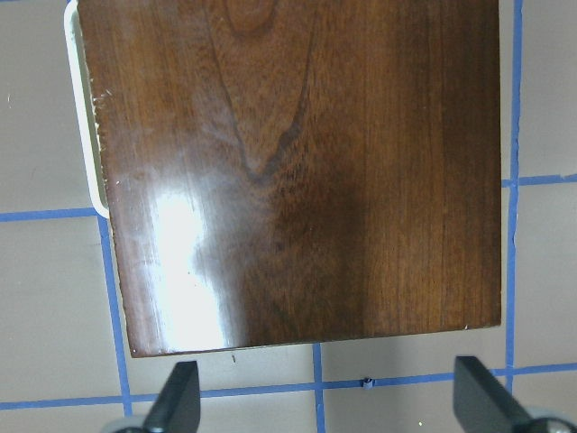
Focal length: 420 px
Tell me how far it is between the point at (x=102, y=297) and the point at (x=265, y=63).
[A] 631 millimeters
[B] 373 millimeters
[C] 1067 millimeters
[B]
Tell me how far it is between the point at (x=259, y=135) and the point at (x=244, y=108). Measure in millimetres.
19 millimeters.
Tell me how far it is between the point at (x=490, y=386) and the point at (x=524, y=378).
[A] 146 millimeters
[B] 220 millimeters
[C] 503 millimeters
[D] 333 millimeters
[C]
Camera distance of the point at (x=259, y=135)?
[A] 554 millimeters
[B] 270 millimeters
[B]
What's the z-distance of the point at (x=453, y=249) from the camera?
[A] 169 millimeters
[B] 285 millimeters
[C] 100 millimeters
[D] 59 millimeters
[B]
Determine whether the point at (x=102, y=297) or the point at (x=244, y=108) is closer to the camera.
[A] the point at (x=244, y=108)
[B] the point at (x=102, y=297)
[A]
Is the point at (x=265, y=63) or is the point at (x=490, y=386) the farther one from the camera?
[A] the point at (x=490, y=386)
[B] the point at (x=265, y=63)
[B]
